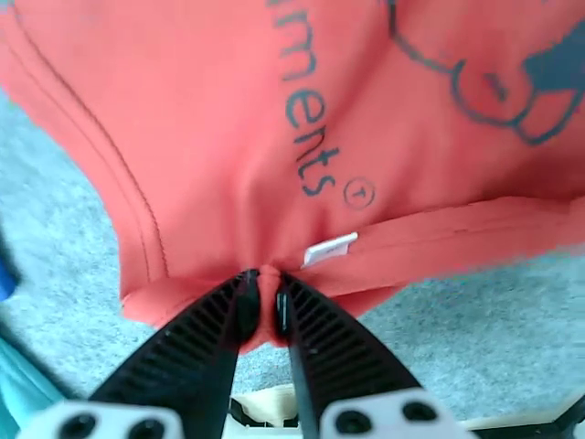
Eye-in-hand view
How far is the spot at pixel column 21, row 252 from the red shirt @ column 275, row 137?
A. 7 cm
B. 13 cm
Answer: B. 13 cm
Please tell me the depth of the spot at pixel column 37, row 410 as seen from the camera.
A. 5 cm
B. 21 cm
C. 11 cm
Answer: B. 21 cm
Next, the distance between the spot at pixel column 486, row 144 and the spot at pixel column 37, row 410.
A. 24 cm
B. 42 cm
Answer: A. 24 cm
